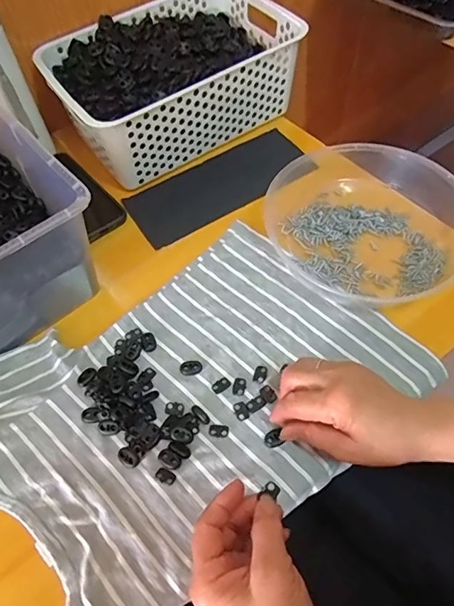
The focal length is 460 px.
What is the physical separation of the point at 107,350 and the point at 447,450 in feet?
1.089

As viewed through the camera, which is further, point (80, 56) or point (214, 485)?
point (80, 56)

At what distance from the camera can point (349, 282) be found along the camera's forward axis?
0.510 m

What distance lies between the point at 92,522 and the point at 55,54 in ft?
1.913

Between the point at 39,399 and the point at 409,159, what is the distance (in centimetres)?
50.2

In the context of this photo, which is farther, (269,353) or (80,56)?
(80,56)

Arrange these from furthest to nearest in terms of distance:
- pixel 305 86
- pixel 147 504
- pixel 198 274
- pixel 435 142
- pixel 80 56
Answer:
1. pixel 435 142
2. pixel 305 86
3. pixel 80 56
4. pixel 198 274
5. pixel 147 504

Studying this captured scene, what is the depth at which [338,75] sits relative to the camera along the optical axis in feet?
4.053

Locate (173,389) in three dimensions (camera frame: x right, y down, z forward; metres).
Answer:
(-0.054, 0.087, 0.454)

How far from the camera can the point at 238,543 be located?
0.348 metres

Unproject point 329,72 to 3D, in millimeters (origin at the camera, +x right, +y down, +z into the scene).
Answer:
(243, -548, 1119)

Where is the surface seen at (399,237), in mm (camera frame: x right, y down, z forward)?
(202, -76, 544)

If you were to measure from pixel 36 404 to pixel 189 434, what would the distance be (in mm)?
160

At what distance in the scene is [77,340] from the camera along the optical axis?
491 millimetres

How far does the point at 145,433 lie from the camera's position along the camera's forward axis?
421 millimetres

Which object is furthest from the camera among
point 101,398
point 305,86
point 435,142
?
point 435,142

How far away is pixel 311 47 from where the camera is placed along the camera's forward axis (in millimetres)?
988

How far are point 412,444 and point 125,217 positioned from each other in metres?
0.420

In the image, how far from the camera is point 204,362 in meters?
0.468

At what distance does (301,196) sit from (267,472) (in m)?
0.345

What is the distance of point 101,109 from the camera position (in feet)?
1.899

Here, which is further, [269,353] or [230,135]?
[230,135]

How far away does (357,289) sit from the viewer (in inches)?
19.85
